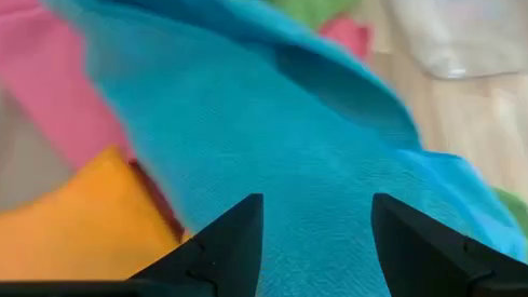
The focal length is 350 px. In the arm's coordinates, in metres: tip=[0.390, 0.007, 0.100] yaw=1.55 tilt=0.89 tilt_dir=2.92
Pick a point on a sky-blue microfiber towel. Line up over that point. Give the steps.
Sky-blue microfiber towel: at (255, 111)
Going straight down, the gripper lands at: (261, 269)
Error right in the picture ≈ -0.017 m
Error up in the picture ≈ 0.065 m
Picture right, in the arm's axes = (cos(yaw), sin(yaw)) = (cos(1.55), sin(1.55)) = (0.021, 1.000)
Picture up, in the arm's axes = (-sin(yaw), cos(yaw)) = (-1.000, 0.021)
Move = error right × picture right + error up × picture up = -0.017 × (0.021, 1.000) + 0.065 × (-1.000, 0.021) = (-0.065, -0.016) m
New position = tip + move = (0.390, 0.007) + (-0.065, -0.016) = (0.325, -0.009) m
Length of the move = √((-0.065)² + (-0.016)²) = 0.067 m
Already lined up (within 0.02 m)? 0.067 ≥ 0.02, so no
